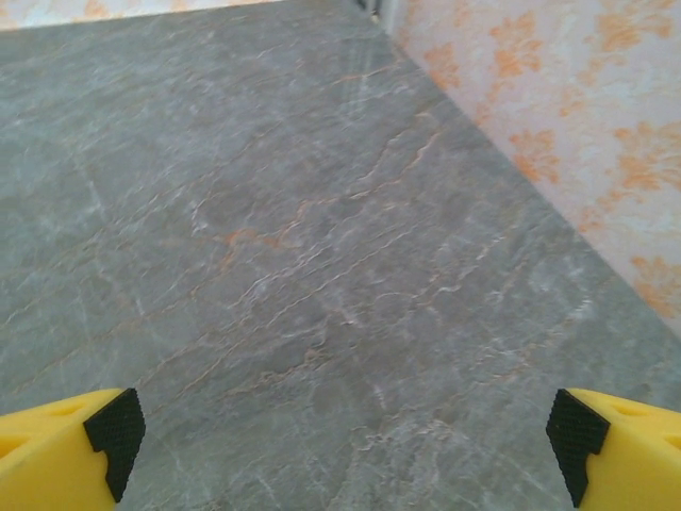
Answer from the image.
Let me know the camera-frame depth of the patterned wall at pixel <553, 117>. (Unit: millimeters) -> 325 mm
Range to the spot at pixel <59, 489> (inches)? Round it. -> 3 in
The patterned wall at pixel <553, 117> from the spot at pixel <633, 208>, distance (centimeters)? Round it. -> 9 cm
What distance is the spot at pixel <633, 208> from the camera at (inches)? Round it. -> 11 in
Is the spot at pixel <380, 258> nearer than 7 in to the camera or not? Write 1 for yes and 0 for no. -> 0
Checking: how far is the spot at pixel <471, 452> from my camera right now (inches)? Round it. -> 7 in
